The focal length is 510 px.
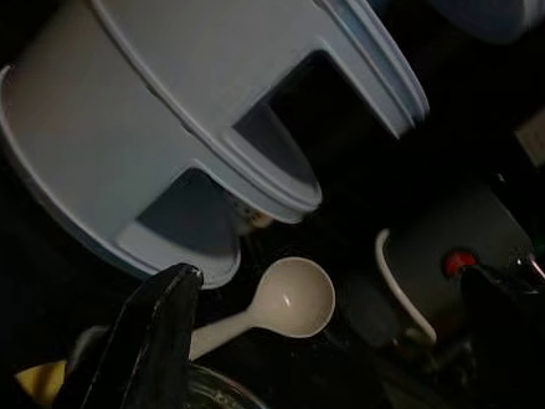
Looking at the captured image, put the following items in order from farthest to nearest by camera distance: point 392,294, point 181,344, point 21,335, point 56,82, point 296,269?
point 392,294 → point 296,269 → point 56,82 → point 21,335 → point 181,344

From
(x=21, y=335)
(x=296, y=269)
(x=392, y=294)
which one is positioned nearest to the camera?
(x=21, y=335)

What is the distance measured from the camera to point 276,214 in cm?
35.9

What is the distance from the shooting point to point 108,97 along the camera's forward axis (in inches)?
11.85

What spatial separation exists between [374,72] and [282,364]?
0.260 metres

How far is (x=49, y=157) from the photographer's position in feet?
1.040

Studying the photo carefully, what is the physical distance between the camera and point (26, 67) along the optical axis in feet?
1.089

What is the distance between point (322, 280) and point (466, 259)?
0.226 m

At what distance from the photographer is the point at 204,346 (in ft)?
1.107

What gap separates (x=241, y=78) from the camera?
0.287 m

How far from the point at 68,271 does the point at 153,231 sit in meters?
0.078

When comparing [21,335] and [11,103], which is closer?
[21,335]

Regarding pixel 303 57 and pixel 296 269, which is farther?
pixel 296 269

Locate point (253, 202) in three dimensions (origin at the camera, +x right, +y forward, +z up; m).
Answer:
(-0.012, 0.337, 0.001)

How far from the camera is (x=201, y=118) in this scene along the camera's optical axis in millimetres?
296

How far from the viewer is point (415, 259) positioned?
0.621m

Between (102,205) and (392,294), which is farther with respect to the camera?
(392,294)

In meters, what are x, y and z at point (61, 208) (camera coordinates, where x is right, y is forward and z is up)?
(-0.131, 0.319, -0.003)

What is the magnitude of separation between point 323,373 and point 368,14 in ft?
1.131

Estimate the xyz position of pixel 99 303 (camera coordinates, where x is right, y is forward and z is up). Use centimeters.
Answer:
(-10.7, 31.5, -6.2)

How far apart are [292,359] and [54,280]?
23.5 cm

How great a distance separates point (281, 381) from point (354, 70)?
25.6 cm

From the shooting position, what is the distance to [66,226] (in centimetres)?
32.6
